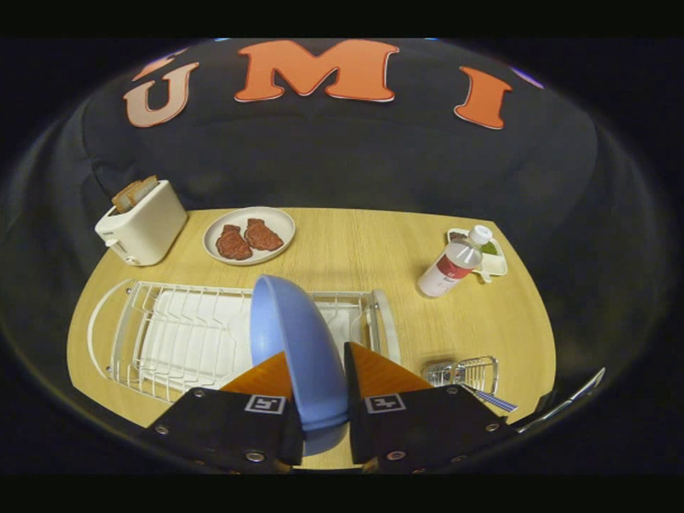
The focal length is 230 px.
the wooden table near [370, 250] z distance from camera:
46 cm.
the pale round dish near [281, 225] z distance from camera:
46 cm.
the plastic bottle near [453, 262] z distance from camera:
31 cm.
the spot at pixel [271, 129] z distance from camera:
41 cm.
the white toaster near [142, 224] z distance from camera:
31 cm.
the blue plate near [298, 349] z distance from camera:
10 cm.
